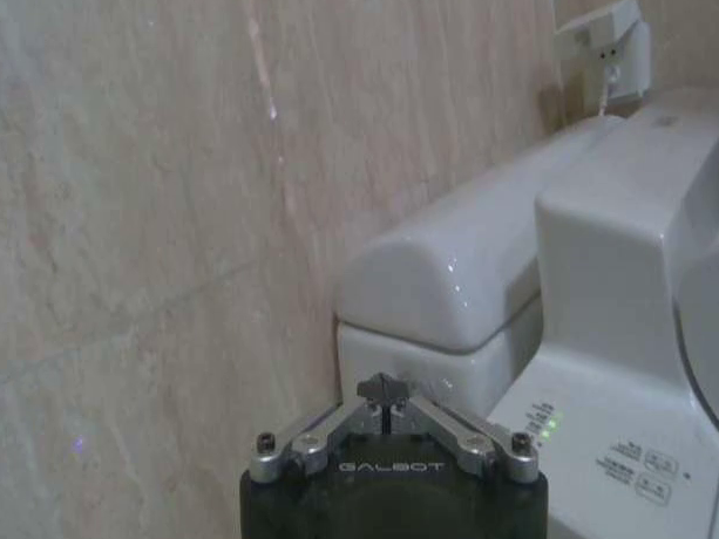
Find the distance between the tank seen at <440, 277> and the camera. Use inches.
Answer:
Somewhere near 10.7 in.
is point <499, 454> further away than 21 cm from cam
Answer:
No
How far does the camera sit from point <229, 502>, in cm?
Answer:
30.6 cm or so.
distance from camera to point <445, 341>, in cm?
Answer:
Maybe 27.6 cm.
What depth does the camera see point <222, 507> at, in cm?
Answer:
Point <222, 507> sits about 30.3 cm away.
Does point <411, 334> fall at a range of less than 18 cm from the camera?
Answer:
No
